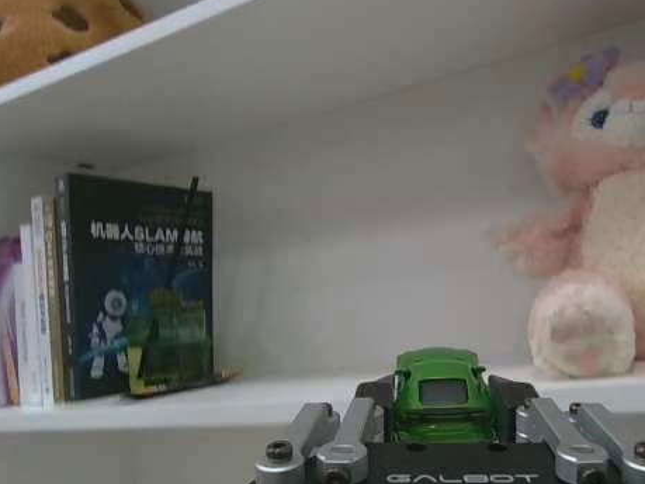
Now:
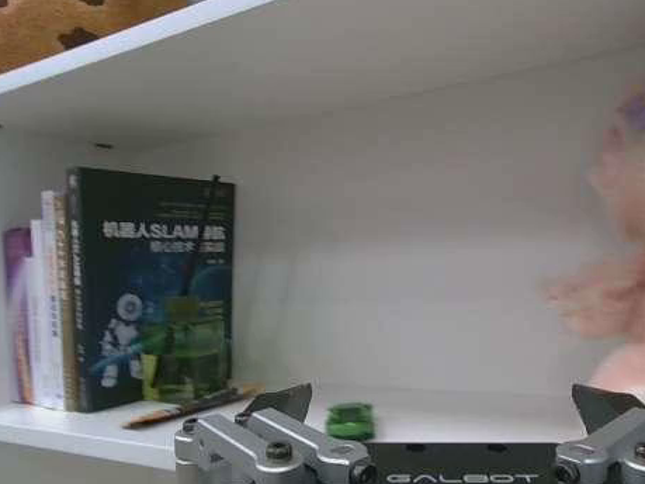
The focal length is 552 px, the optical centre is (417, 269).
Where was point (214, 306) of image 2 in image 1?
[193, 306]
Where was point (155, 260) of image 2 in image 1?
[139, 261]
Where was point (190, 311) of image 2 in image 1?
[174, 302]
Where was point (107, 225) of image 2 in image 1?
[94, 226]
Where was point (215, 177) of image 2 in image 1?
[194, 181]
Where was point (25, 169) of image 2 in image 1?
[12, 185]
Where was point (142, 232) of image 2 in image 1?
[126, 234]
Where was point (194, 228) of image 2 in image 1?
[175, 232]
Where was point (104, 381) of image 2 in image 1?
[92, 372]
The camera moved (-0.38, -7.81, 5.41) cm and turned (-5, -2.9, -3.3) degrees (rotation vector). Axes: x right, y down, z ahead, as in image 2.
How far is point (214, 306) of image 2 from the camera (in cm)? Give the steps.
Same point in image 1: (193, 306)
Lens distortion: small
Without the rotation = (193, 306) rotated by (5, 2.9, 3.3) degrees = (225, 246)
Disparity in y = 246 - 306 = -60 px
Pixels from centre = 246 - 269 = -23 px
Depth = (focal length · move down - pixels from centre · move ahead) / disparity = (552 · (-7.81) - (-23) · 5.41) / (-60) = (-4311.12 - (-124.43)) / (-60) = -4186.69 / (-60) = 69.8 cm
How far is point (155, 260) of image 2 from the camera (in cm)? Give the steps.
Same point in image 1: (139, 261)
Lens distortion: small
Without the rotation = (139, 261) rotated by (5, 2.9, 3.3) degrees = (174, 198)
Disparity in y = 198 - 260 = -62 px
Pixels from centre = 198 - 269 = -71 px
Depth = (focal length · move down - pixels from centre · move ahead) / disparity = (552 · (-7.81) - (-71) · 5.41) / (-62) = (-4311.12 - (-384.11)) / (-62) = -3927.01 / (-62) = 63.3 cm
